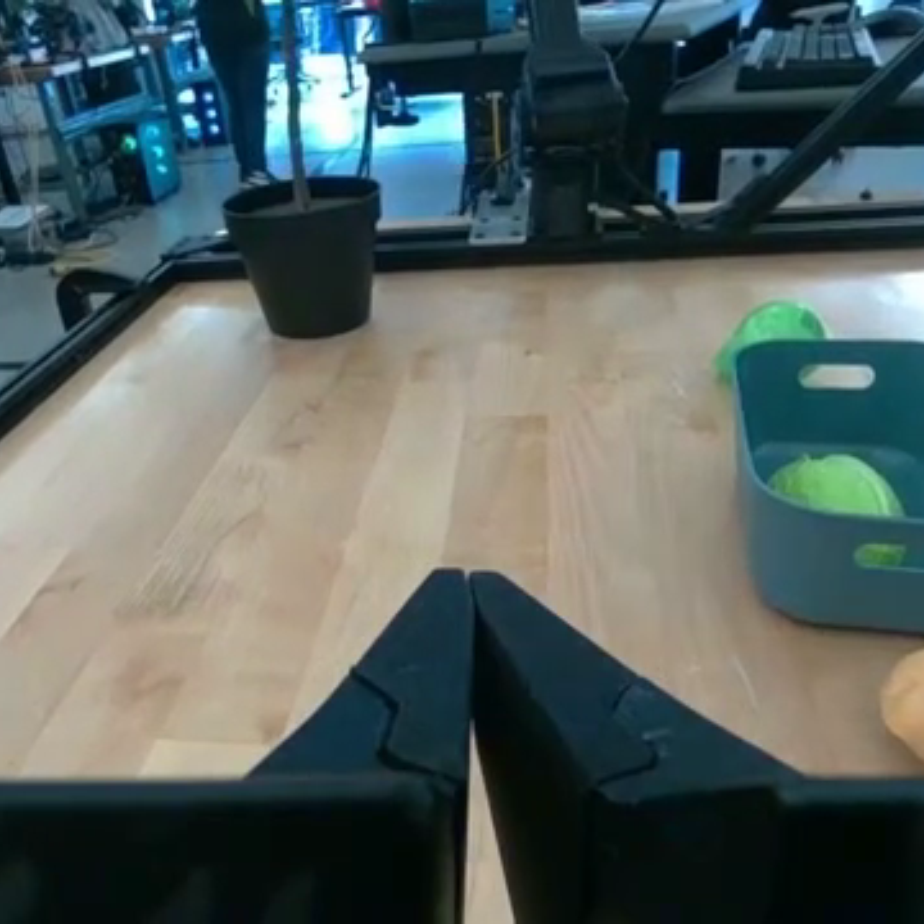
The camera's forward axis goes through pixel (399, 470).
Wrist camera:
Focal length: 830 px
Operator: In the camera's frame, with x right, y down, z forward, what is the (x, y, z) position of the lime-green produce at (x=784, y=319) in m?
Robot: (0.218, -0.085, 0.470)
Operator: Give the position of the shallow teal plastic tupperware in the camera frame (x right, y down, z forward), in m.
Robot: (0.243, -0.023, 0.402)
